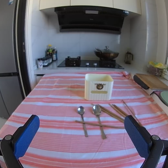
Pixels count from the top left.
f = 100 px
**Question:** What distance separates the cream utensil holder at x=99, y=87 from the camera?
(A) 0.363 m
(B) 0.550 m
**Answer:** (B) 0.550 m

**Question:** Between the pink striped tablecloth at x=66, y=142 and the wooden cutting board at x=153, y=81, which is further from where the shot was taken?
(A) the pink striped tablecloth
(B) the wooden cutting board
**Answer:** (B) the wooden cutting board

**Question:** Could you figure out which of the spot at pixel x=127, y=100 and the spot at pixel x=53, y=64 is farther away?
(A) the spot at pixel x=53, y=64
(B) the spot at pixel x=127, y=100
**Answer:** (A) the spot at pixel x=53, y=64

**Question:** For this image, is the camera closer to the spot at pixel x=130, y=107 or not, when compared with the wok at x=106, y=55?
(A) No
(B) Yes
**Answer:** (B) Yes

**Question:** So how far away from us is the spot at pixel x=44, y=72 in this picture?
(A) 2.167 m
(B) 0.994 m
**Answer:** (B) 0.994 m

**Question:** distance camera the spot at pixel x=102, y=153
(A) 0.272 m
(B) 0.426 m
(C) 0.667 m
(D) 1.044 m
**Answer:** (A) 0.272 m

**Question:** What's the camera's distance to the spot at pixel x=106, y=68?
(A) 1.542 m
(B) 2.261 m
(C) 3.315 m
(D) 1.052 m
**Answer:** (D) 1.052 m

